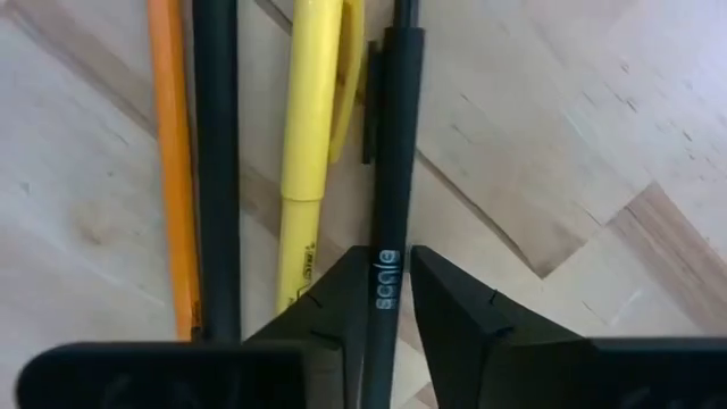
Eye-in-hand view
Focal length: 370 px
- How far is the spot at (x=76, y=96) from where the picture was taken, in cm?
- 8.7 cm or so.
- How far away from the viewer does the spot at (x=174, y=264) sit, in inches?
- It's roughly 3.9 in from the lens.
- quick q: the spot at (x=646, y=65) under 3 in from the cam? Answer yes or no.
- no
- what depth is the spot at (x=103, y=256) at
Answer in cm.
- The depth is 9.9 cm.
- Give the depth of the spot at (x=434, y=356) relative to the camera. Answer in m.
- That's 0.086 m.
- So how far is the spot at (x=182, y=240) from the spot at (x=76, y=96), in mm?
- ~42 mm
